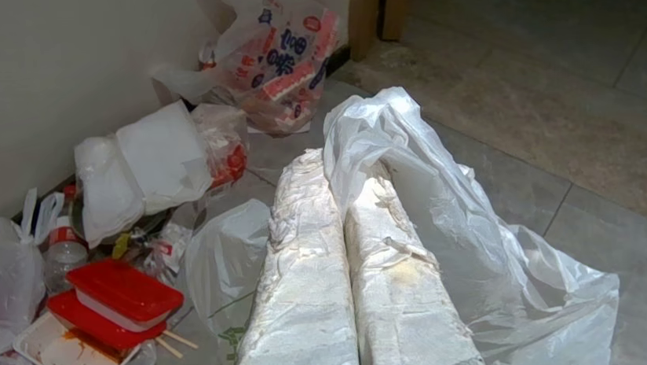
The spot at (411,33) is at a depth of 1400 millimetres.
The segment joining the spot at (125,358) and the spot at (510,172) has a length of 798 millimetres.
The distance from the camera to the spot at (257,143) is 1091 millimetres.
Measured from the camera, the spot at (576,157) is 1090 millimetres away.
